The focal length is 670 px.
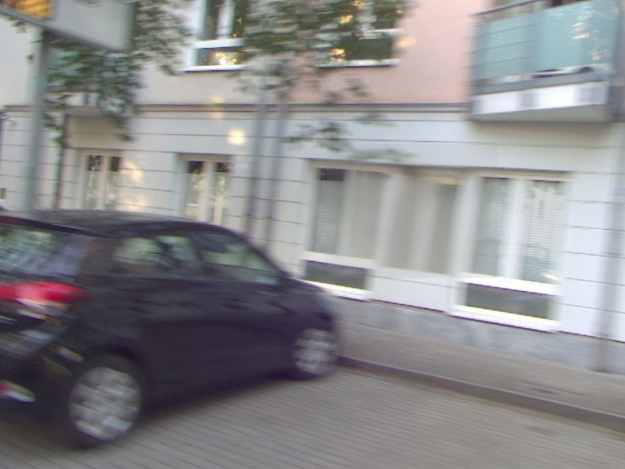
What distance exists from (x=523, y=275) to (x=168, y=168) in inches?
272

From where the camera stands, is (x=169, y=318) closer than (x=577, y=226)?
Yes

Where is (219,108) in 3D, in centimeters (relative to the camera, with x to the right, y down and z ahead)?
(-156, -209, 1197)

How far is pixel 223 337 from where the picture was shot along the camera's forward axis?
17.7 feet

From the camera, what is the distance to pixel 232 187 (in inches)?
460

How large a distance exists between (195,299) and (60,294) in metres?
1.09

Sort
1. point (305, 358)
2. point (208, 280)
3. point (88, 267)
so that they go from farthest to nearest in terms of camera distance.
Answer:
1. point (305, 358)
2. point (208, 280)
3. point (88, 267)

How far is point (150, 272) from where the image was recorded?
17.8 ft

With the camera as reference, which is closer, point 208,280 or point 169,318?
point 169,318

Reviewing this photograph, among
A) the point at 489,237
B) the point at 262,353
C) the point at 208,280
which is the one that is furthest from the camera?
the point at 489,237

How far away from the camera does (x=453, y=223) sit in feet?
30.3

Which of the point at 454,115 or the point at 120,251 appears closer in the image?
the point at 120,251

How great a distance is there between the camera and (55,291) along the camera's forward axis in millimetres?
4226

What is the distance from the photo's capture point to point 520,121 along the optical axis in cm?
869

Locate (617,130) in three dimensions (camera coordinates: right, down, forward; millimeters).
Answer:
(3752, -1236, 7986)

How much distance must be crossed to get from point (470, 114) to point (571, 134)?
4.43 feet

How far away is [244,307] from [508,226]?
15.5 ft

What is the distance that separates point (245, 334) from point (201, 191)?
724 cm

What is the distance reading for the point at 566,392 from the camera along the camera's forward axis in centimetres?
646

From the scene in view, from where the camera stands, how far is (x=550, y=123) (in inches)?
335

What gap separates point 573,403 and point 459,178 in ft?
13.1

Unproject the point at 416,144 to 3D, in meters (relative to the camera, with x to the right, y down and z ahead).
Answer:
(1.52, -1.25, 9.65)

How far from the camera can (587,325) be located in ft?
26.4
